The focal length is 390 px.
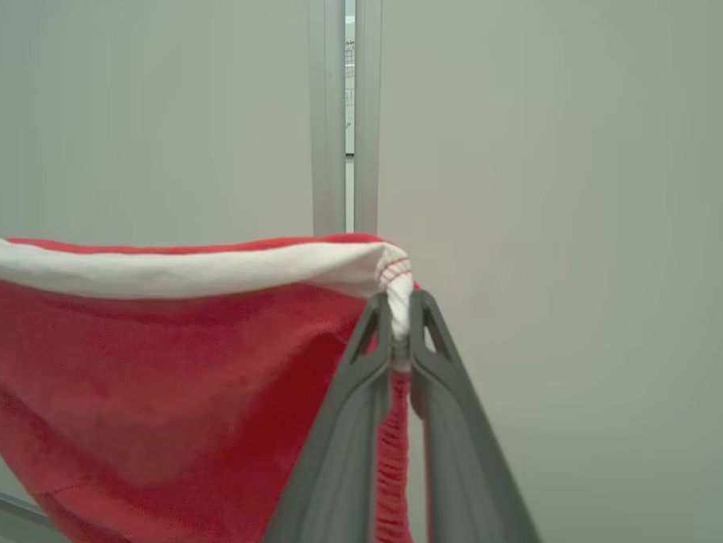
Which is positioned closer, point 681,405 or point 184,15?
point 681,405

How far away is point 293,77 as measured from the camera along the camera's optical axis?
461 mm

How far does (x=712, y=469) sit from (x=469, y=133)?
1.502 ft

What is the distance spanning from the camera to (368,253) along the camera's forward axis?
11.7cm

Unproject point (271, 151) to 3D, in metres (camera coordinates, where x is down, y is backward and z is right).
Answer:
(-0.145, -0.487, -0.108)

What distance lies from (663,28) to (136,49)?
0.599 meters

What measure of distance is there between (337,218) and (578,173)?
269mm

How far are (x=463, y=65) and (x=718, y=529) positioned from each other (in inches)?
23.51

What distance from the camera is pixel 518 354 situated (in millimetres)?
447

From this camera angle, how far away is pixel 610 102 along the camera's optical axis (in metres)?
0.375

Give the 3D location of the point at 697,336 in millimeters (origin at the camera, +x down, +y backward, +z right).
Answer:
(68, -384, 351)

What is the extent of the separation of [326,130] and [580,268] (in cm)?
32.2

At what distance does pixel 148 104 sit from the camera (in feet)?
1.718

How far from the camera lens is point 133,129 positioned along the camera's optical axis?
53.8cm

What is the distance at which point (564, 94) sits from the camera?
0.387 m

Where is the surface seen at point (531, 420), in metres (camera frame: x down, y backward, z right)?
(0.176, -0.455, 0.202)

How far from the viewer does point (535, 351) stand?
44.0cm

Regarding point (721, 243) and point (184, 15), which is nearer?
point (721, 243)

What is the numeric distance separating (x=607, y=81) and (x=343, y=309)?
0.399m

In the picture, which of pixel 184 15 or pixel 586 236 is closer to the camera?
pixel 586 236

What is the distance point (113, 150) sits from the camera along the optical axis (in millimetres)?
555
